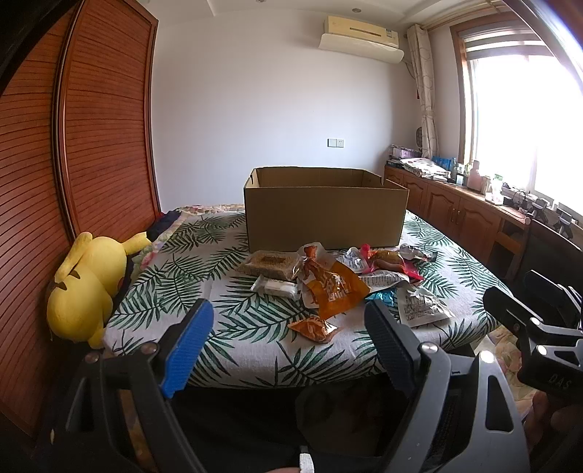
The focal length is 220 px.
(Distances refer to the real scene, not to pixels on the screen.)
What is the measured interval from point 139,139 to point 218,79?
4.090ft

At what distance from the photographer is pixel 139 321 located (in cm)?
23.6

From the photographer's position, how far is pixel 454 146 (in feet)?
4.990

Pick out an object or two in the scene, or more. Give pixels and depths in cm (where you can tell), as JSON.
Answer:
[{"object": "bed", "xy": [255, 339], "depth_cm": 23.1}, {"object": "wooden wardrobe", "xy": [73, 145]}, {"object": "open cardboard box", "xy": [325, 214], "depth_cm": 38.2}, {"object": "yellow plush toy", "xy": [85, 286]}]

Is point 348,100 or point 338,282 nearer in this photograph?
point 338,282

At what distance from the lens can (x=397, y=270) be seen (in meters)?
0.324

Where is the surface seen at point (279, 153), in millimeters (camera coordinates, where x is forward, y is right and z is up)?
(2094, -102, 873)

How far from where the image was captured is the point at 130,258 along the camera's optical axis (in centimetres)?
63.7

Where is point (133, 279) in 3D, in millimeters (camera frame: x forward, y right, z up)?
(624, -534, -129)

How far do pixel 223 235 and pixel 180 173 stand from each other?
1.972 m

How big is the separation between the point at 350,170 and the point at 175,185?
2081mm

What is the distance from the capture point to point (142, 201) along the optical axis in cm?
104.5

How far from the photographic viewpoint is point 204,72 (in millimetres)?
1605

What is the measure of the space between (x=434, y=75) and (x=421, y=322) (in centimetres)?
250.9

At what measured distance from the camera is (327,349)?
0.217 metres

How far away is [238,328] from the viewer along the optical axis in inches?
9.78

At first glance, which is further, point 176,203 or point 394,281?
point 176,203

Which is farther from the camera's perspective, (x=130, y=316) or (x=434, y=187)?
(x=434, y=187)
